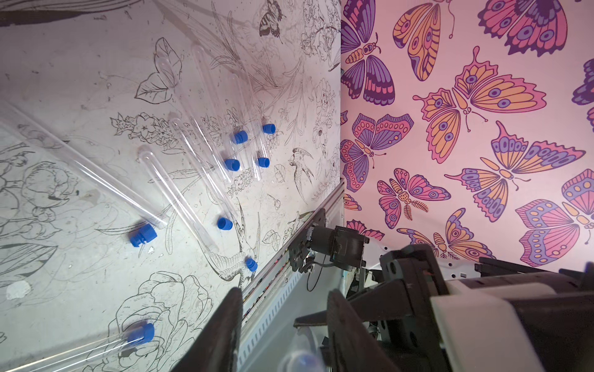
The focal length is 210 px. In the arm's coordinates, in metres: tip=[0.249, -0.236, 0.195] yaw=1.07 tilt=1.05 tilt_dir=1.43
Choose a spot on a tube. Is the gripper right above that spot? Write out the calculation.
Tube: pixel (147, 158)
Spot straight below the gripper: (115, 223)
Error right in the picture ≈ 0.029 m
Error up in the picture ≈ 0.055 m
Picture right, in the arm's axes = (cos(yaw), sin(yaw)) = (cos(1.07), sin(1.07)) = (0.480, 0.877)
Picture up, in the arm's axes = (-sin(yaw), cos(yaw)) = (-0.877, 0.480)
Move = error right × picture right + error up × picture up = 0.029 × (0.480, 0.877) + 0.055 × (-0.877, 0.480) = (-0.034, 0.052) m
New position = tip + move = (0.249, -0.236) + (-0.034, 0.052) = (0.215, -0.184) m
Length of the move = √((-0.034)² + 0.052²) = 0.062 m
Lined up (within 0.02 m)? 0.062 ≥ 0.02, so no
